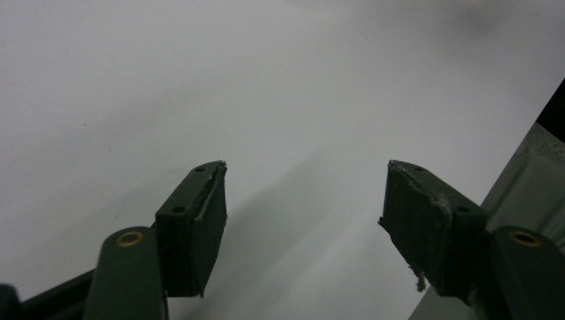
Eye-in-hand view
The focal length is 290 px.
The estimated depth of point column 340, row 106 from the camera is 175 millimeters.
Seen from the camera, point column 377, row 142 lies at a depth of 171 millimeters.
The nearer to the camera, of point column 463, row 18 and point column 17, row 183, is point column 17, row 183.
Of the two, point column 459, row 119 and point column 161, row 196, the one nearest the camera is point column 161, row 196.
